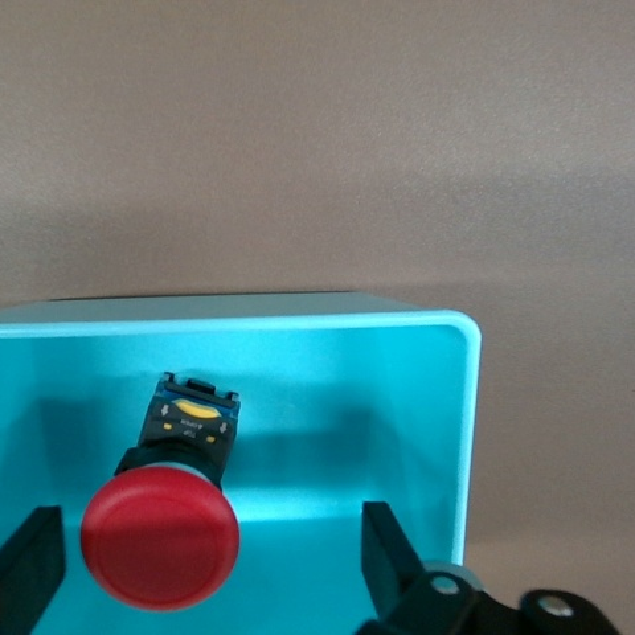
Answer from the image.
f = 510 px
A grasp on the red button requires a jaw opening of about 3.7 centimetres.
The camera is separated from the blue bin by 17.4 centimetres.
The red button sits 12.0 centimetres from the camera.
